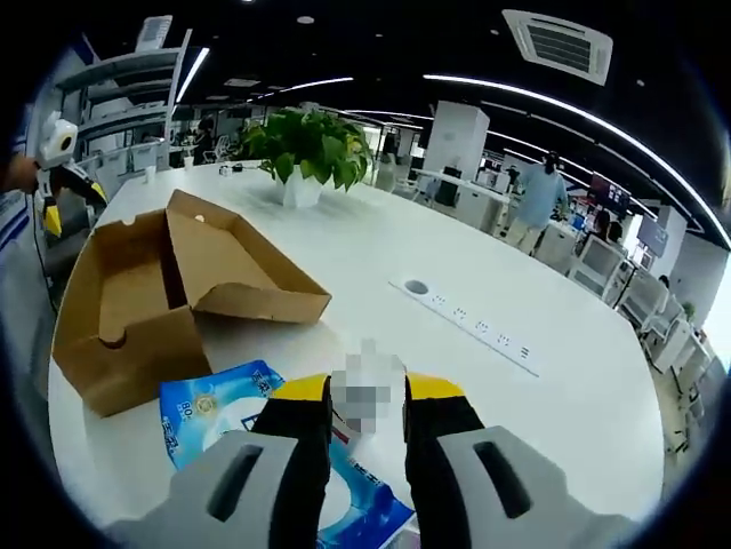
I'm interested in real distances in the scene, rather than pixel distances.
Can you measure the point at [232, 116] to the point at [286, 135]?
635.6 cm
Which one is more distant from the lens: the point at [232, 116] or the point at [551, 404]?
the point at [232, 116]
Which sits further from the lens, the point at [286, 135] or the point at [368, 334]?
the point at [286, 135]
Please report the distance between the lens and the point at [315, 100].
531.9 cm
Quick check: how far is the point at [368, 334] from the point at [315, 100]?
705.8 cm
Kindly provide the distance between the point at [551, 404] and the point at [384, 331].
25.7 cm
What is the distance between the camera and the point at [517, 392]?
22.9 cm
